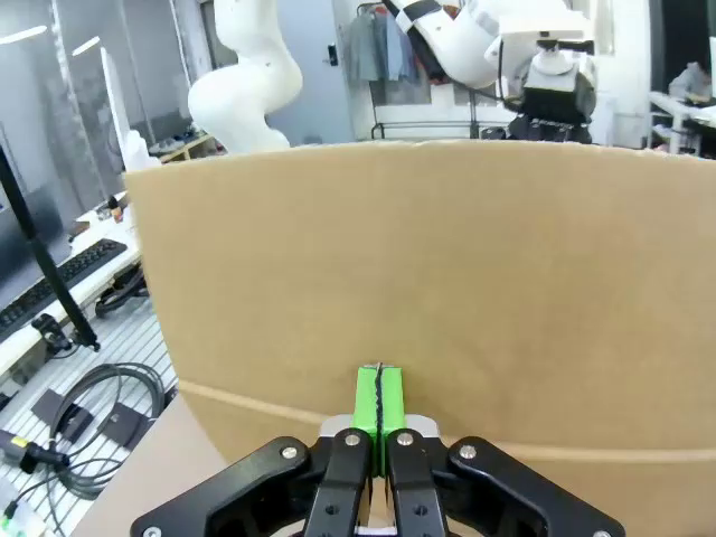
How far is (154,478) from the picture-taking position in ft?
0.887

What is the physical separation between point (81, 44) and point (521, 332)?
313.2 centimetres

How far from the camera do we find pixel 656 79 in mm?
2684

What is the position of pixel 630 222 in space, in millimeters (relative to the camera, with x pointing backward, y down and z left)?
(-94, -16, -75)

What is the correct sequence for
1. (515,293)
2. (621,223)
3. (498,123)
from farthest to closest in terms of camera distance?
(498,123)
(515,293)
(621,223)

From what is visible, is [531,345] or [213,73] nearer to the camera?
[531,345]

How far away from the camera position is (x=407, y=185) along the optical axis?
4.46 inches

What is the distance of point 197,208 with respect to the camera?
0.142 m

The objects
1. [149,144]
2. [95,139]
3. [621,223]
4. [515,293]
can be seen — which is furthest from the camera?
[149,144]

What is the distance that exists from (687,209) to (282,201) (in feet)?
0.409

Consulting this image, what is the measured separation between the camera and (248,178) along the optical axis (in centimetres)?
13.0

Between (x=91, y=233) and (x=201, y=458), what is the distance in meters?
1.039

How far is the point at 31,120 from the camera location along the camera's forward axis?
5.882ft

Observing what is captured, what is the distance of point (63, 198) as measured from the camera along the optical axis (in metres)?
2.159

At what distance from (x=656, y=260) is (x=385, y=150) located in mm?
86

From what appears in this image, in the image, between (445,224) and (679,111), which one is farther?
(679,111)

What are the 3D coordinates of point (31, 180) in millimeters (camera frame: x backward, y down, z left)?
(-1913, -624, 2079)

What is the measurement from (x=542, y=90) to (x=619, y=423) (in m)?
0.295

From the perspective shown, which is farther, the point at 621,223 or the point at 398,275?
the point at 398,275

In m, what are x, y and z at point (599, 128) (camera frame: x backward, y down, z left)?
(-3.016, -1.352, -2.147)

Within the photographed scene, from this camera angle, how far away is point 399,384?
131 millimetres

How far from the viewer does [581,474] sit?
12.8cm

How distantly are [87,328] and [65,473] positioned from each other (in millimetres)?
227
